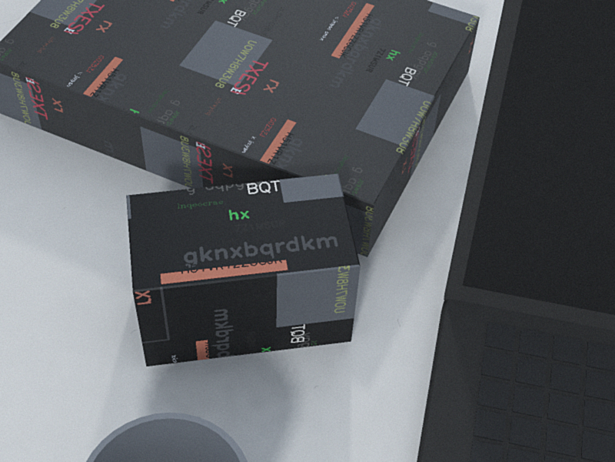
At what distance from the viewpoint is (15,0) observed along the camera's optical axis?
767mm

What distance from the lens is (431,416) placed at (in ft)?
1.81

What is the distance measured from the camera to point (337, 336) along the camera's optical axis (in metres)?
0.58

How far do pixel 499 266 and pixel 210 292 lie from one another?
17.0 cm

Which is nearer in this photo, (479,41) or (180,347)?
(180,347)

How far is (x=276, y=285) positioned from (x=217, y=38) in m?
0.21

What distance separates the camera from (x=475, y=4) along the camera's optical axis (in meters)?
0.78

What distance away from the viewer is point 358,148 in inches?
24.23

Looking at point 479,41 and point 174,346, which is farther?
point 479,41

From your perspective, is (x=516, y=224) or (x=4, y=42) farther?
(x=4, y=42)

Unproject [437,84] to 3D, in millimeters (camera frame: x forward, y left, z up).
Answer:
(651, -83, 93)

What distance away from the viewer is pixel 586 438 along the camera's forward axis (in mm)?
544

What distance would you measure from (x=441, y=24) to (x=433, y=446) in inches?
11.52

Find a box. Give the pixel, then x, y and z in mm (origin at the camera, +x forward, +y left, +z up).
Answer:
(242, 269), at (529, 34, -20)

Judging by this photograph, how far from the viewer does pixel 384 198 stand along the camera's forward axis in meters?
0.61

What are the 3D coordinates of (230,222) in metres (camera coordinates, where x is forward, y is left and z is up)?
(0.547, 0.041, 0.004)

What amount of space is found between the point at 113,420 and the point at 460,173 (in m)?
0.28

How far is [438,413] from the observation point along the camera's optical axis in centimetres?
55.2
